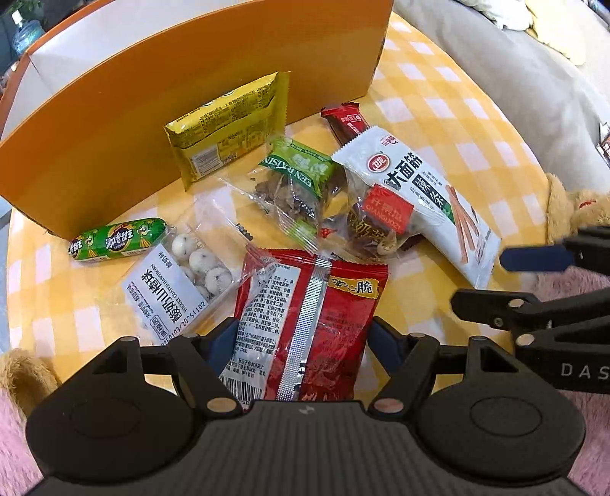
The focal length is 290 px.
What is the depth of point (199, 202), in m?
0.188
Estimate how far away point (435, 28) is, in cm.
40.0
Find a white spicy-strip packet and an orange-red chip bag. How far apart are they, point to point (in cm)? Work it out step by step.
White spicy-strip packet: pixel (380, 159), depth: about 17.9 cm
Orange-red chip bag: pixel (301, 333), depth: about 13.2 cm
Gap across the image: about 11.4 cm
Depth gap = 17.9 - 13.2 = 4.7 cm
Total distance = sqrt(gap across the image^2 + depth gap^2) = sqrt(11.4^2 + 4.7^2) = 12.3 cm
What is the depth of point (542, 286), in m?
0.179
